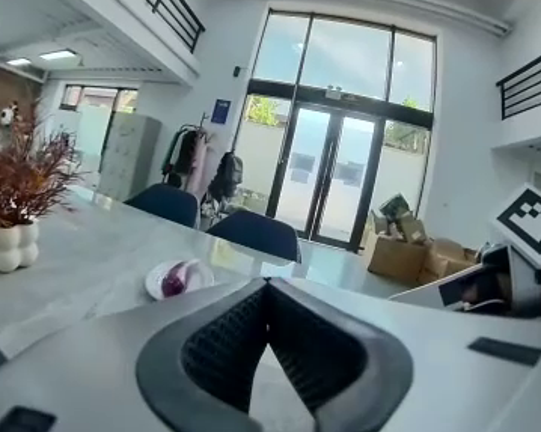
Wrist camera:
the spot at (272, 101) distance from viewpoint (feet) = 13
the spot at (205, 89) depth (feet) = 12
nearest pick (the spot at (128, 157), the purple eggplant near (178, 279)) = purple eggplant near (178, 279)
true distance the spot at (329, 134) to the purple eggplant near (178, 279) (feet) = 13
the spot at (103, 9) or the spot at (457, 226) in front = spot at (103, 9)
camera-to-spot at (195, 9) distance (feet) = 10
the spot at (329, 134) depth value (feet) = 12
